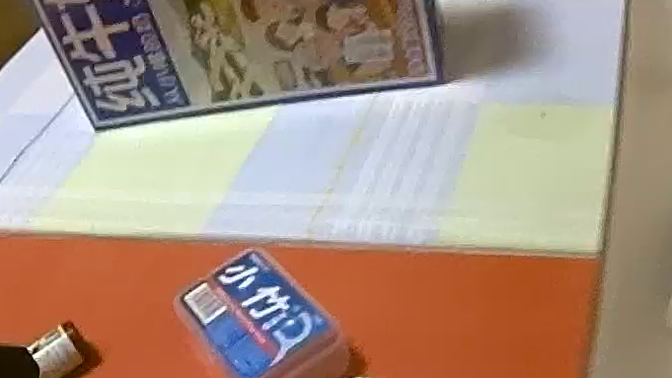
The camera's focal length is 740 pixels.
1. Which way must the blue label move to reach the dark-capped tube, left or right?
Left
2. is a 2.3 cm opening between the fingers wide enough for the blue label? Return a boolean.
False
